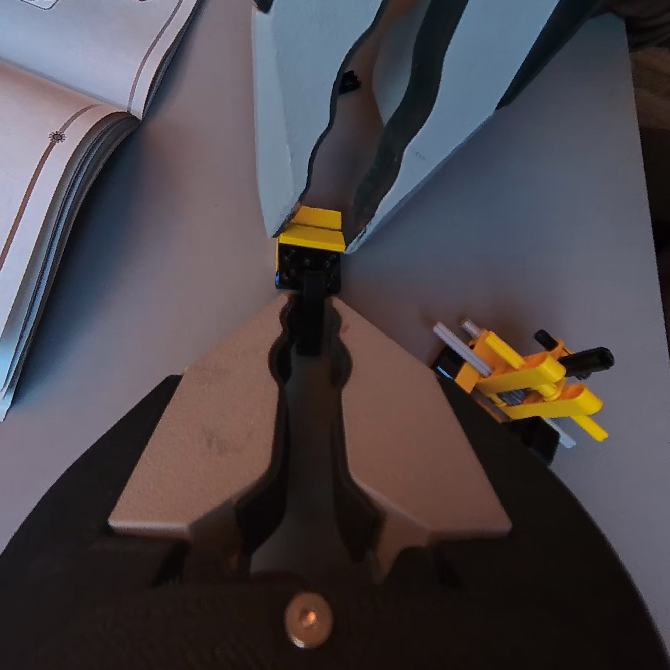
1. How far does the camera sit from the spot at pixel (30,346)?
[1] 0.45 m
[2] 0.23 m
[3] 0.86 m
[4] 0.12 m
[4]
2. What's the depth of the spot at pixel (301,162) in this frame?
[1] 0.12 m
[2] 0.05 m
[1]
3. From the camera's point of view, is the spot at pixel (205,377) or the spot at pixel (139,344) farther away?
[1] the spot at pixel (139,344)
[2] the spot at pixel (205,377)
[1]
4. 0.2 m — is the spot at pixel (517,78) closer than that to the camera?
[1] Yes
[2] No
[1]
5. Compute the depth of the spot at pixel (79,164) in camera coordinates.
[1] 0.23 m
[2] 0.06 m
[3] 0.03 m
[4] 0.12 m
[4]
